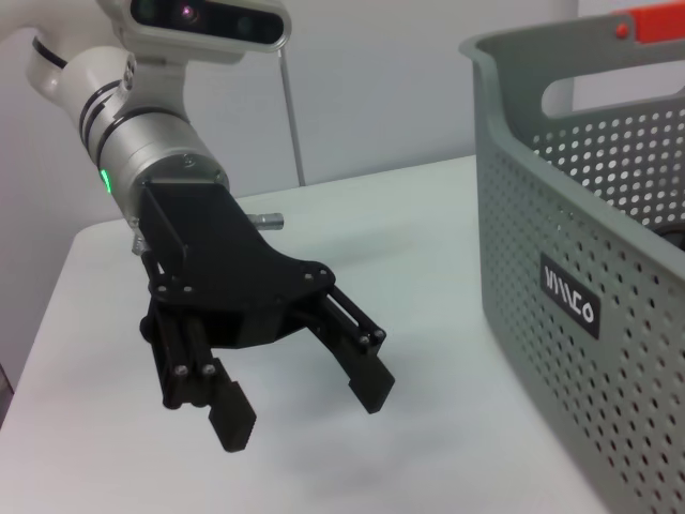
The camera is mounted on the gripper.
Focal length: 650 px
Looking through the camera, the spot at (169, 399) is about 26 cm away.
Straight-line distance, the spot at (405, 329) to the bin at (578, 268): 20 cm.
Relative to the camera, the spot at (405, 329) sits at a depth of 48 cm.
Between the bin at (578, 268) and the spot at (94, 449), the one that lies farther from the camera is the spot at (94, 449).
